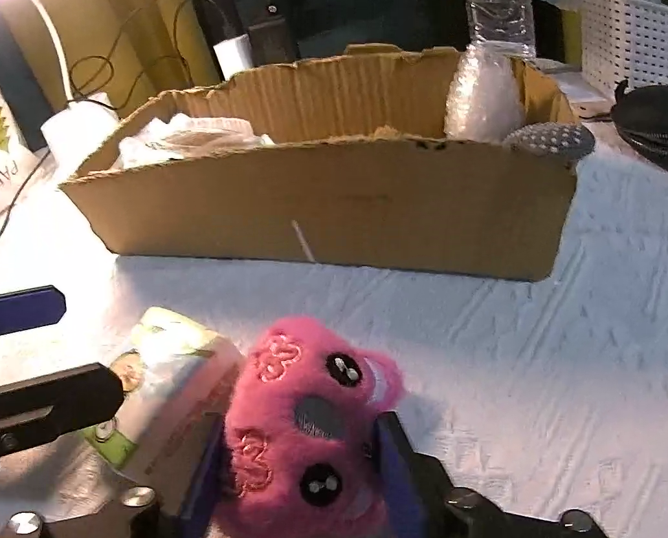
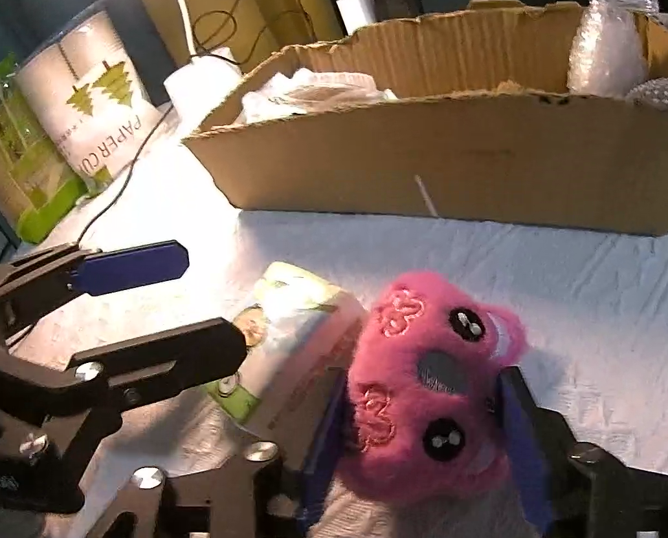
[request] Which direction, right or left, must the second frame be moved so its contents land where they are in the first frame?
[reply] left
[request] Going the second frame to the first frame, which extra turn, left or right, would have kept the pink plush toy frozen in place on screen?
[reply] left
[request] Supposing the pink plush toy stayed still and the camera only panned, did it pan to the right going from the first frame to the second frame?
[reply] no
